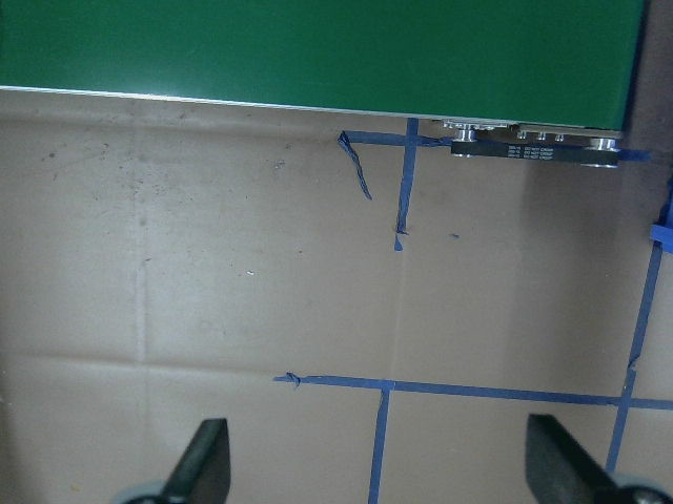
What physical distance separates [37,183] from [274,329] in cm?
26.2

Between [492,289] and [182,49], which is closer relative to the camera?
[182,49]

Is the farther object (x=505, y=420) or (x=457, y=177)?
(x=505, y=420)

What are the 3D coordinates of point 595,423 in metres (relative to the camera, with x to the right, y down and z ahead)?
(0.259, 0.174, 0.492)

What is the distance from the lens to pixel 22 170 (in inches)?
17.89

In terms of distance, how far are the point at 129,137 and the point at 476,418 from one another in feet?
1.415

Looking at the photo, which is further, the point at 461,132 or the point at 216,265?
the point at 216,265

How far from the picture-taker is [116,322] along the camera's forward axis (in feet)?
1.588

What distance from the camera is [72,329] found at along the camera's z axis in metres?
0.487

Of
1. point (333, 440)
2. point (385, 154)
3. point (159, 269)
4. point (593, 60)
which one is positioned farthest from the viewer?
point (333, 440)

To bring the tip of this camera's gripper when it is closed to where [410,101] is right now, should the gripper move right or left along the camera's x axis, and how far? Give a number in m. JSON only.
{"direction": "right", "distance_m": 0.042}

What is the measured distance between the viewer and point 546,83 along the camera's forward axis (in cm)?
35.8

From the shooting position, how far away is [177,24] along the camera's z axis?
0.358 meters

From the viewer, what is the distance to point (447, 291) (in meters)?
0.468

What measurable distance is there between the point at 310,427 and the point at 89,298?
255 mm

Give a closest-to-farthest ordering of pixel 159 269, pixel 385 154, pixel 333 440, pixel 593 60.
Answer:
pixel 593 60 < pixel 385 154 < pixel 159 269 < pixel 333 440

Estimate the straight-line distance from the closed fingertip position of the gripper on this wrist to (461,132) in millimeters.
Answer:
291

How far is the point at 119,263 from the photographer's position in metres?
0.471

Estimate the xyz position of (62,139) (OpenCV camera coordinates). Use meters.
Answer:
(-0.253, -0.104, 0.447)

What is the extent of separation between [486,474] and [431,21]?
43.6 cm

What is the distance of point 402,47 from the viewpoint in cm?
35.7

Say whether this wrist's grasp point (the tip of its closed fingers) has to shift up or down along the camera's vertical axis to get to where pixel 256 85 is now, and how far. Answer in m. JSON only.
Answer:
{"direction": "up", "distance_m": 0.182}

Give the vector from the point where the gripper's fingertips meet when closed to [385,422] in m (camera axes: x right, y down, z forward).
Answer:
(0.036, 0.116, 0.338)

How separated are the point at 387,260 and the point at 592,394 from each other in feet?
0.810

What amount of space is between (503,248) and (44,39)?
16.33 inches

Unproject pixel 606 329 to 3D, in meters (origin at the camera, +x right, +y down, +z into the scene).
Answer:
(0.258, 0.075, 0.471)

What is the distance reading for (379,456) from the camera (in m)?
0.507
